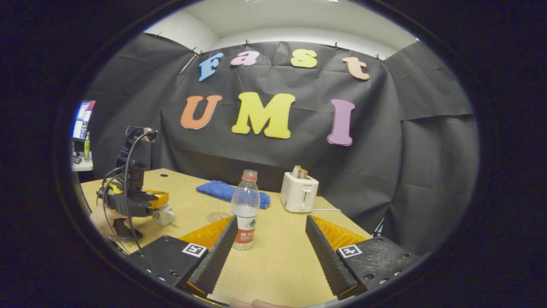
Say which is more distant from the camera: the point at [301, 241] or the point at [359, 175].
(a) the point at [301, 241]
(b) the point at [359, 175]
-> b
Say which is more distant from the camera: the point at [280, 116] or the point at [291, 206].
(a) the point at [280, 116]
(b) the point at [291, 206]
-> a
What's the as-the-crow-flies distance from the point at [357, 179] to the point at [270, 114]?
(a) 667 millimetres
(b) 335 millimetres
(c) 1330 millimetres
-> a
Distance from the point at [359, 175] to the point at [263, 154]?
(a) 579 millimetres
(b) 404 millimetres
(c) 831 millimetres
-> a
I'd like the distance from the camera to the point at [263, 154].
(a) 1406 millimetres
(b) 2546 millimetres
(c) 776 millimetres
-> c
